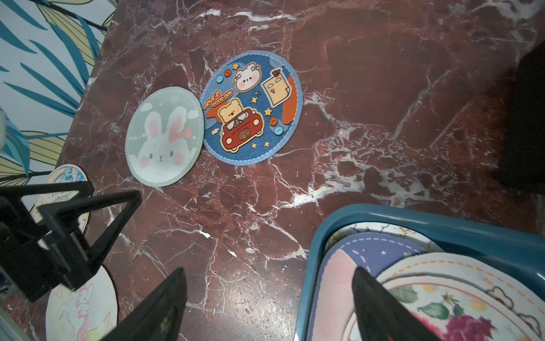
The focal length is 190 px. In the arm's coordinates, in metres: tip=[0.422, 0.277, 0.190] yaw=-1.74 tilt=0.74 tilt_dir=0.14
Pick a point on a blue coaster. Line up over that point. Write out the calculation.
Blue coaster: at (252, 94)
Going straight down, the gripper lands at: (301, 240)
Gap right in the image ~ -0.072 m
Gap up in the image ~ 0.208 m
Image right, in the arm's axes = (cos(yaw), sin(yaw)) = (cos(-1.74), sin(-1.74)) = (-0.168, -0.986)
Image up, in the arm's axes = (-sin(yaw), cos(yaw)) = (0.986, -0.168)
Move = gap right * image right + gap up * image up = -0.072 * (-0.168, -0.986) + 0.208 * (0.986, -0.168) = (0.217, 0.036) m
New position = tip + move = (0.422, 0.277) + (0.217, 0.036) = (0.639, 0.313) m
Distance to move = sqrt(0.217**2 + 0.036**2) = 0.220 m
Lined up already (within 0.02 m)? 0.220 >= 0.02, so no
